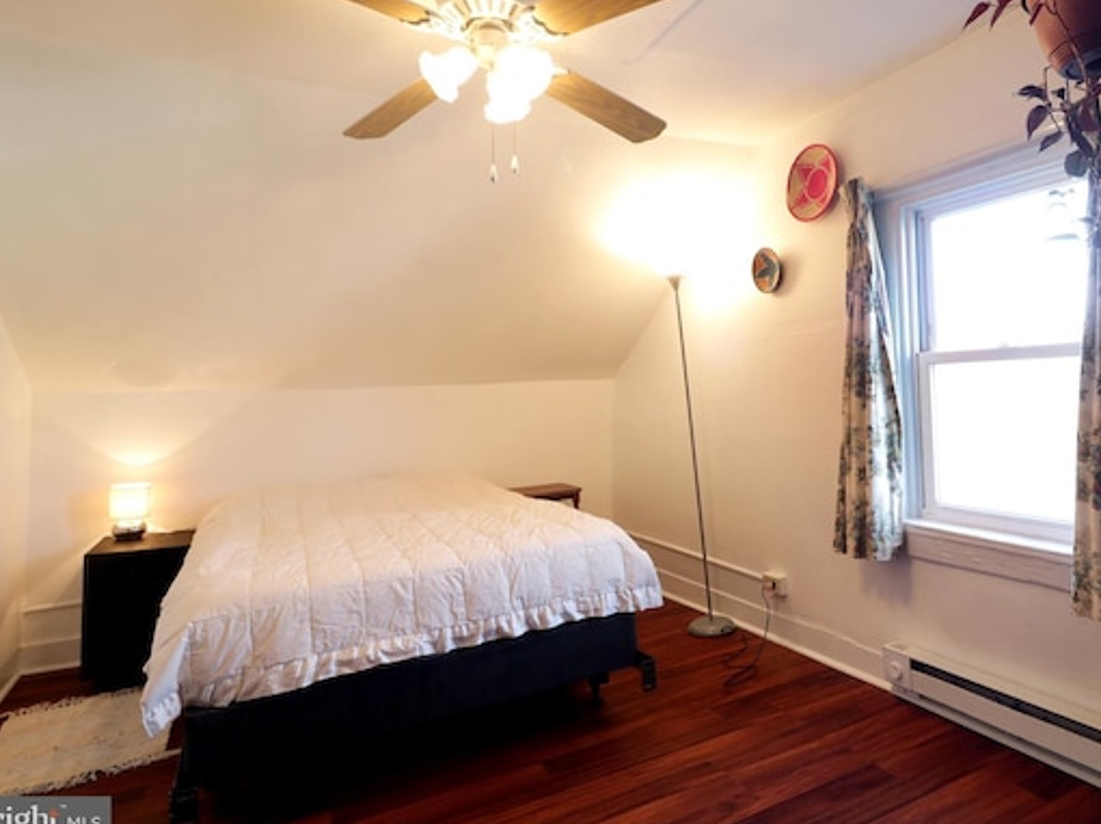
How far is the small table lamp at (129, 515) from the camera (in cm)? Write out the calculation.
Opposite edges: (129, 482), (129, 540)
Real span ≈ 28.5 cm
Span in the image = 540 − 482 = 58 px
Focal length ≈ 690 px
Distance = focal length × real span / span in the image = 690 × 28.5 / 58 = 339.1 cm
